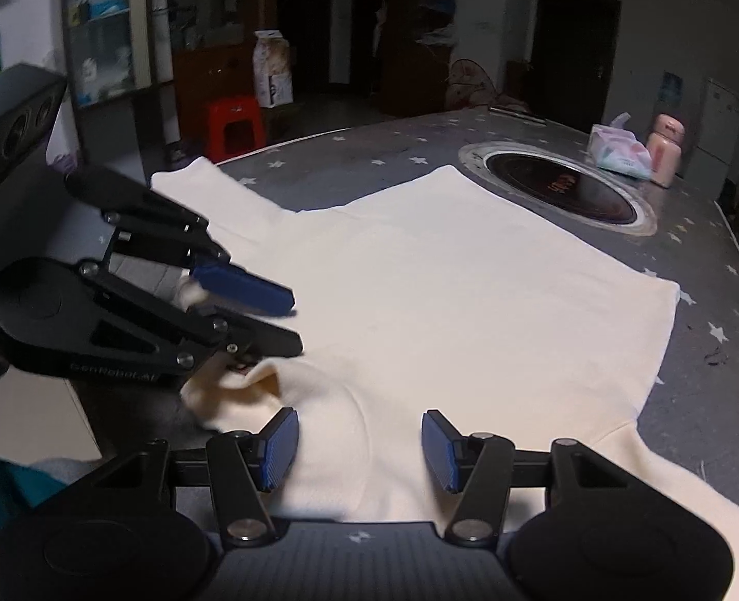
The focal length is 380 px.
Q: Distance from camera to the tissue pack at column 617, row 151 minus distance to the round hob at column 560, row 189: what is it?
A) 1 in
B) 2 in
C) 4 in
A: C
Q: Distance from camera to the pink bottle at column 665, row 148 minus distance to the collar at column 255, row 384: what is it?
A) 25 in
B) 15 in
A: B
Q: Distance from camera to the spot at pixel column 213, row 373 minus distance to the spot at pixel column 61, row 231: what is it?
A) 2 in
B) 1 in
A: A
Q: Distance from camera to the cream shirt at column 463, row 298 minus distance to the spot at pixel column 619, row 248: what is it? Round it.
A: -4 in
